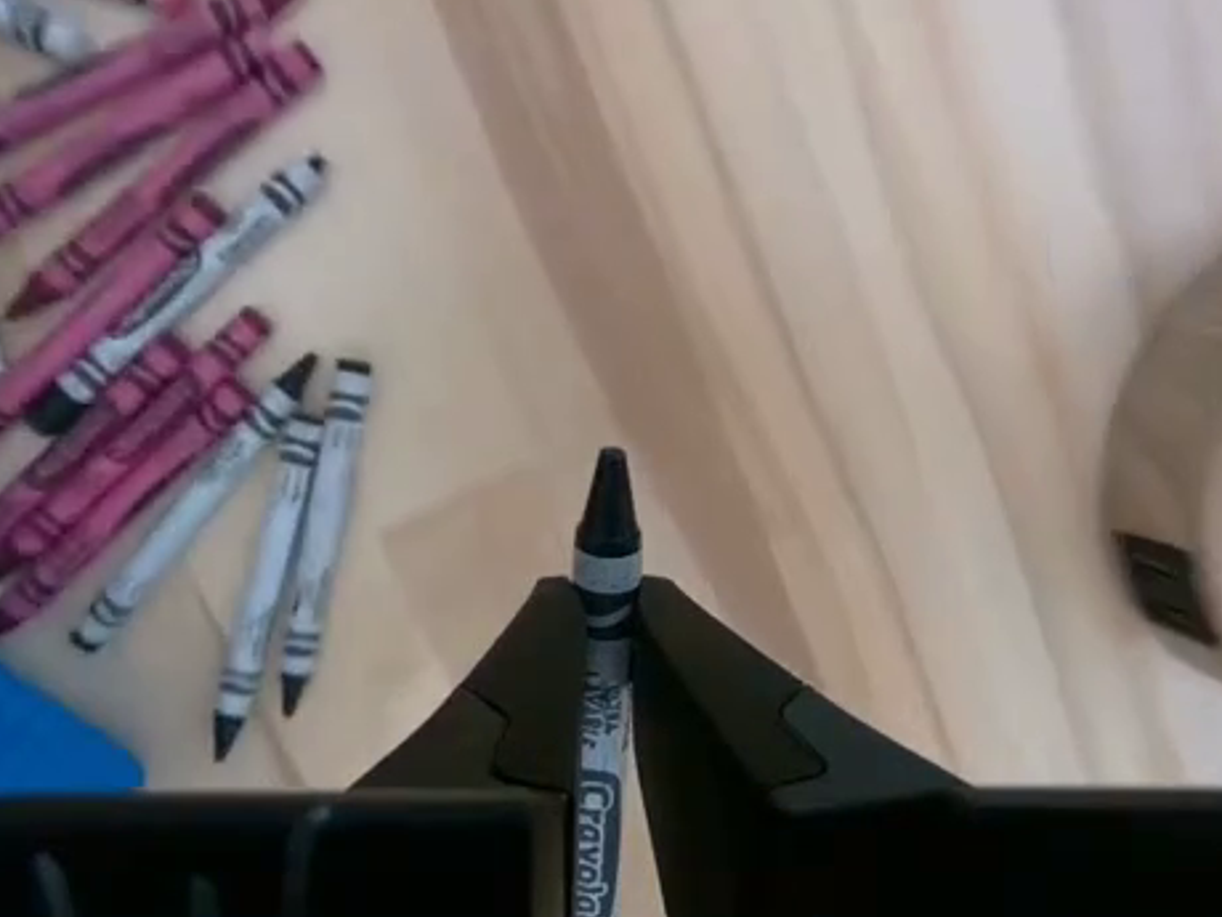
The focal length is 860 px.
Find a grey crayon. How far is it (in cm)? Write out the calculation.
Pixel: (351, 392)
Edge pixels: (289, 714), (357, 362)
Span in pixels = sqrt((357 - 289)^2 + (714 - 362)^2) = 359 px
Real span ≈ 9.2 cm
Distance = focal length * real span / span in pixels = 860 * 9.2 / 359 = 22.0 cm
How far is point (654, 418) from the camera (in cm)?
22.1
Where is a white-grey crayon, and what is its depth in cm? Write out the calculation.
Pixel: (304, 434)
Edge pixels: (220, 759), (308, 419)
Span in pixels = sqrt((308 - 220)^2 + (759 - 419)^2) = 351 px
Real span ≈ 9.1 cm
Distance = focal length * real span / span in pixels = 860 * 9.1 / 351 = 22.3 cm
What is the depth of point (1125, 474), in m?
0.23
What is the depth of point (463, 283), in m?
0.21
